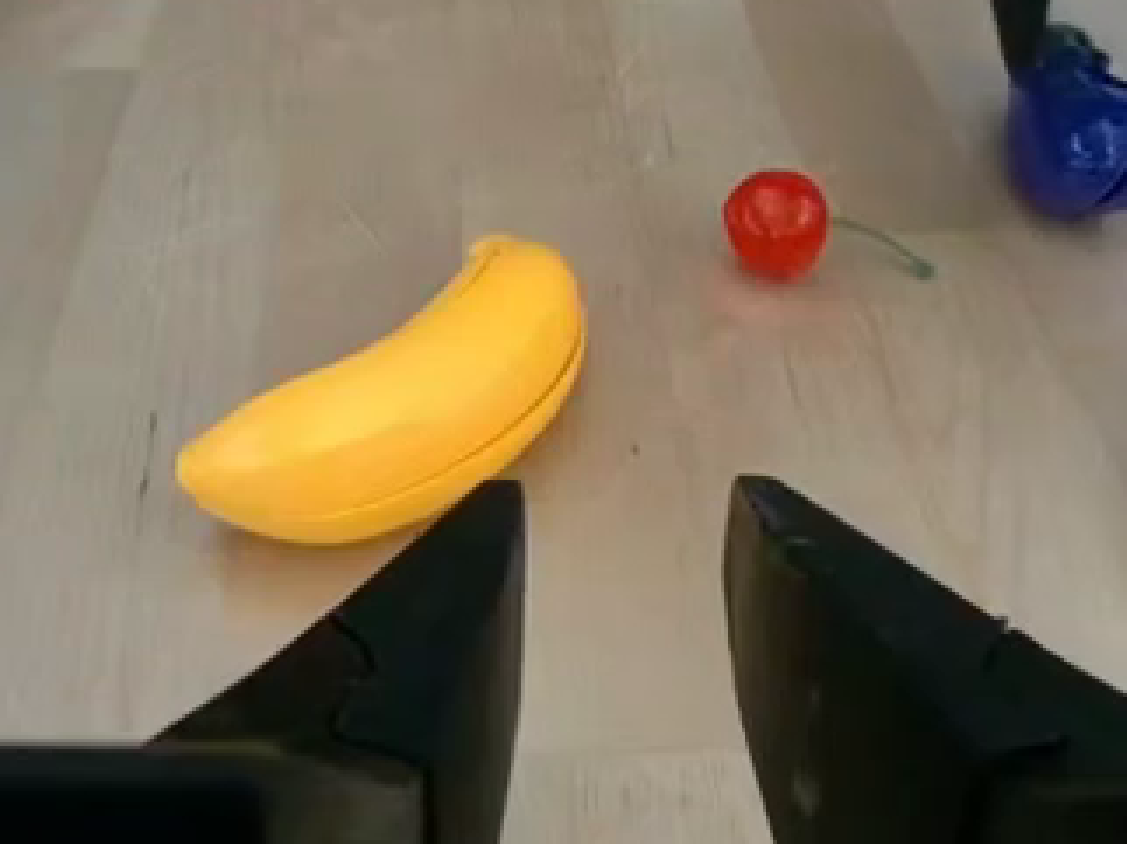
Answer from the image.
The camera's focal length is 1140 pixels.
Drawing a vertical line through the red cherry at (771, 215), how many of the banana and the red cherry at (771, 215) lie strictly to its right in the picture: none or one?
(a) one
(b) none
b
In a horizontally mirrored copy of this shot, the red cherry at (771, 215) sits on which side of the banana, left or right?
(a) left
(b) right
a
